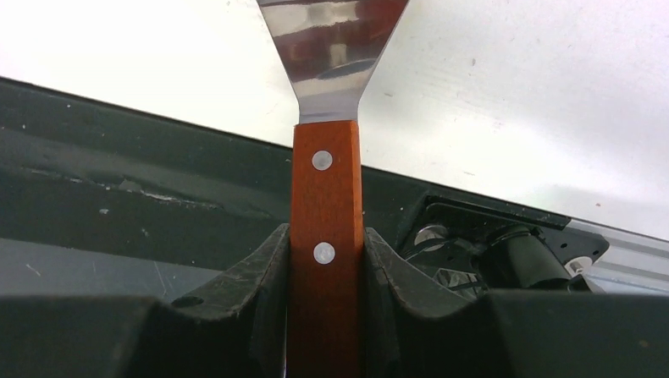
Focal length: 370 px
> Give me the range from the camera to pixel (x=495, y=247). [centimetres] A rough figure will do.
about 31 cm
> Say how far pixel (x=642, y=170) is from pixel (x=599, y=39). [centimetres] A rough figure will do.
about 14 cm
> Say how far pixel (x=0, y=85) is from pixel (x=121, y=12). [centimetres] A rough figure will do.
about 9 cm
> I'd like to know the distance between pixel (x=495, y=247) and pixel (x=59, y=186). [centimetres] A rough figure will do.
about 34 cm
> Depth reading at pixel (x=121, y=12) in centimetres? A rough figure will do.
about 20 cm
